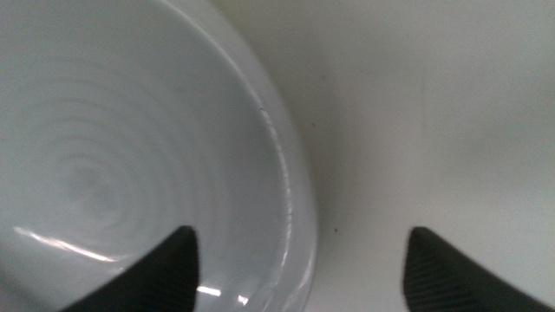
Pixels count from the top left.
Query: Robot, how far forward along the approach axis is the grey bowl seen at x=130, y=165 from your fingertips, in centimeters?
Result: about 4.5 centimeters
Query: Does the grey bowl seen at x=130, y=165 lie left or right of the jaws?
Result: left
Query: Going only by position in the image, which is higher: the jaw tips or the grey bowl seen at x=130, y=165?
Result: the grey bowl seen at x=130, y=165
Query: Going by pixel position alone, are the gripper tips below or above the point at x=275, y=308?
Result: above
